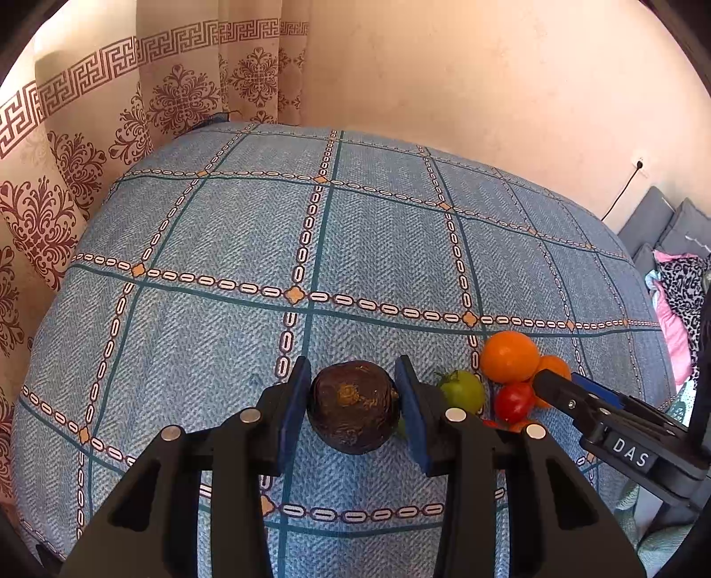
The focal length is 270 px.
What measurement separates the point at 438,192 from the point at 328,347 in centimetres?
21.6

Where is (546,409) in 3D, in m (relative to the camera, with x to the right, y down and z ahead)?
(0.148, 0.089, 0.156)

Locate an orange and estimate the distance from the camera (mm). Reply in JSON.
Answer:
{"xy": [509, 357], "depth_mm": 148}

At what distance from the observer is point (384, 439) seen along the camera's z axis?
10.1 centimetres

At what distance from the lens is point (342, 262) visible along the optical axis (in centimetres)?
19.5

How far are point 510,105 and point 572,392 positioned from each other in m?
1.028

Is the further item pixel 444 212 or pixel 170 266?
pixel 444 212

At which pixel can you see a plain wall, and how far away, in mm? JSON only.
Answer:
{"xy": [489, 80], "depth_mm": 632}

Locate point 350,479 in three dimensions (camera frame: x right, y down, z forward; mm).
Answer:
(-1, 97, 119)

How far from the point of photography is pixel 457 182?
0.304m

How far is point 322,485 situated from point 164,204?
256 millimetres

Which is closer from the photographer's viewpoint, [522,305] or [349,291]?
[349,291]

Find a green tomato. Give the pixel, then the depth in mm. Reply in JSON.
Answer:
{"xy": [462, 390], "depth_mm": 138}

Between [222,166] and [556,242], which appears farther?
[556,242]

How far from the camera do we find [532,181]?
2.949 feet

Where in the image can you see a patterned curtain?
(111,111)

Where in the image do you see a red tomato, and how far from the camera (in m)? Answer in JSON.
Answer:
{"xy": [514, 401], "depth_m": 0.138}

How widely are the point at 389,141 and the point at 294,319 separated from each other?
310 mm

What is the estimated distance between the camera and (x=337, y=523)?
0.104 m

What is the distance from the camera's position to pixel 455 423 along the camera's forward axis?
72 millimetres

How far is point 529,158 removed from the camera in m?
0.829

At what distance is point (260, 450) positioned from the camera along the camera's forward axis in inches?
2.58
